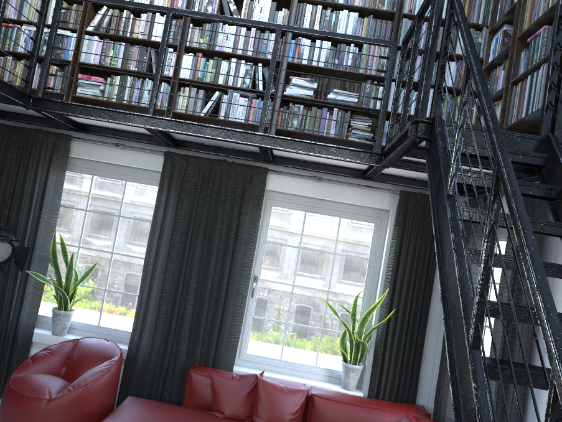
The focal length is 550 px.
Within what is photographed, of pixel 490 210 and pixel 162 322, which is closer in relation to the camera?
pixel 490 210

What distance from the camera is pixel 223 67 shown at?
4.72 m

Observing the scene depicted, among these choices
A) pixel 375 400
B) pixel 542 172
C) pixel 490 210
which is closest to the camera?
pixel 490 210

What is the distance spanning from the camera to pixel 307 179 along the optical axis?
16.1ft

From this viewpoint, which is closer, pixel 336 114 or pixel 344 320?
pixel 336 114

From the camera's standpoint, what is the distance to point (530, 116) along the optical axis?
10.0 feet

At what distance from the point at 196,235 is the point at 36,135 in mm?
1712

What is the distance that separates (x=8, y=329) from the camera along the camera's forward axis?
4.83 meters

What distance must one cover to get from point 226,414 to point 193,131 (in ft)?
7.03

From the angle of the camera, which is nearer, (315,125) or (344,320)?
(315,125)

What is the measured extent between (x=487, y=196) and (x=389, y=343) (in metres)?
3.12

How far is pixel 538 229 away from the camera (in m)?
2.29

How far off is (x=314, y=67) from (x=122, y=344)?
2989 mm

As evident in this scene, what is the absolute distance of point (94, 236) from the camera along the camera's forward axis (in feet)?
16.7

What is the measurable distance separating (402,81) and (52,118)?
9.62 feet

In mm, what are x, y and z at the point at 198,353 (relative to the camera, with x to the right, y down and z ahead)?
(-708, 1215, 4733)

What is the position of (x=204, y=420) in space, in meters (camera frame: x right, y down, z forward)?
(-0.56, 1.54, 4.09)

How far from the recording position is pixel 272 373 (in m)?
4.92

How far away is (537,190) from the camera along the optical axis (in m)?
2.48

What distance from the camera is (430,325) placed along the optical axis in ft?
15.8

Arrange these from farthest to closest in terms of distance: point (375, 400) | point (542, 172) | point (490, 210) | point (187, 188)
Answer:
point (187, 188), point (375, 400), point (542, 172), point (490, 210)

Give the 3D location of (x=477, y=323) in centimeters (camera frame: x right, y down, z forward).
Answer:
(60, 35, 171)

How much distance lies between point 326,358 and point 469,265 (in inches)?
130
